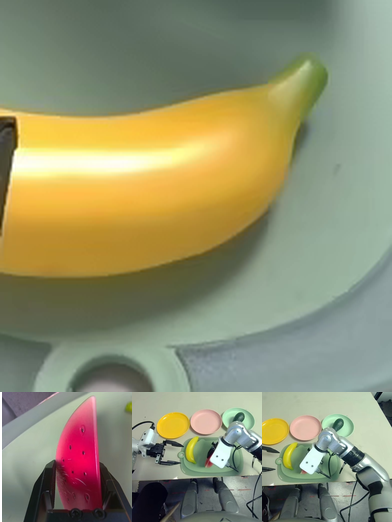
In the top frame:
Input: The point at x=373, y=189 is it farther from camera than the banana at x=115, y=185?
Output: yes
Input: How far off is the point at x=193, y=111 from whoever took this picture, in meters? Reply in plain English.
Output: The point at x=193, y=111 appears at a camera distance of 0.183 m.
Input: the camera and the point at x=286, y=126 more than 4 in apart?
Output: yes
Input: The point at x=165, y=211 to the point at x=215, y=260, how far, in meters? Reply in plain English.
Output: Going straight from the point at x=165, y=211 to the point at x=215, y=260 covers 0.026 m.
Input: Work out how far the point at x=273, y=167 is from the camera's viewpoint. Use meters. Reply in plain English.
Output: Seen from the camera, the point at x=273, y=167 lies at a depth of 0.182 m.
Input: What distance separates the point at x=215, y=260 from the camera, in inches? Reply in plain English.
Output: The camera sees the point at x=215, y=260 at a depth of 7.5 in.
